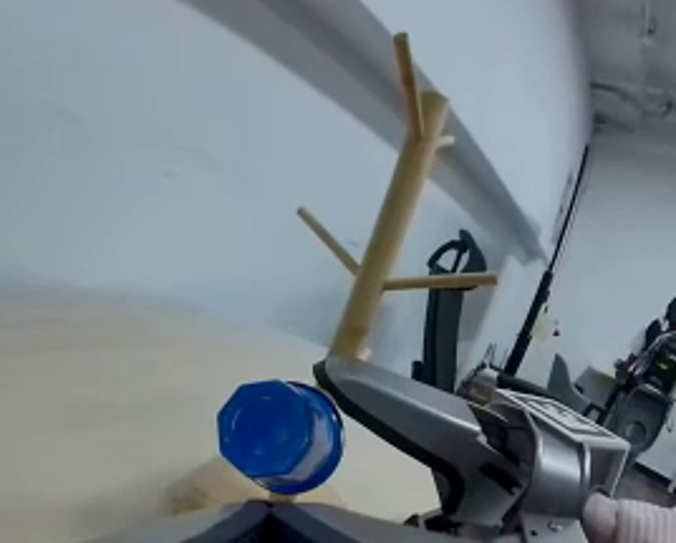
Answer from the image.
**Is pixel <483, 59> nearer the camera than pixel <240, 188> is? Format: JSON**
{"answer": false}

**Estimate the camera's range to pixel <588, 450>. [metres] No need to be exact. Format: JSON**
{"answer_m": 0.16}

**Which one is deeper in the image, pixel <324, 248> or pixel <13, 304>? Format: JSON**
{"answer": "pixel <324, 248>"}

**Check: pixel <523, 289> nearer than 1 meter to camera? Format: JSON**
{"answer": false}

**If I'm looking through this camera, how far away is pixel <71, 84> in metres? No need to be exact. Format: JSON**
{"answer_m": 0.51}

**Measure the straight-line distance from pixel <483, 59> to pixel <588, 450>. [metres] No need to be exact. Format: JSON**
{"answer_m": 1.42}

